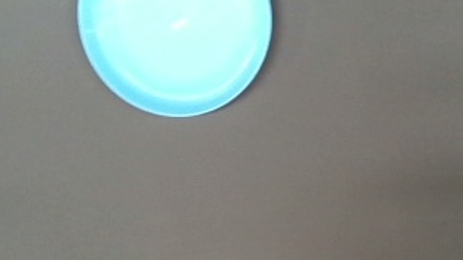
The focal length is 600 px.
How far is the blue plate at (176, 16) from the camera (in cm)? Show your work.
Actual size ~ 18.5 cm
Opposite edges: (79, 16), (271, 16)
Apparent size = 271 - 79 = 192 px
Depth = focal length * actual size / apparent size = 600 * 18.5 / 192 = 57.8 cm
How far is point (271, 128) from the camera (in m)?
0.605
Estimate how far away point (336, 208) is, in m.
0.625
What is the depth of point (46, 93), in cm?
60.9
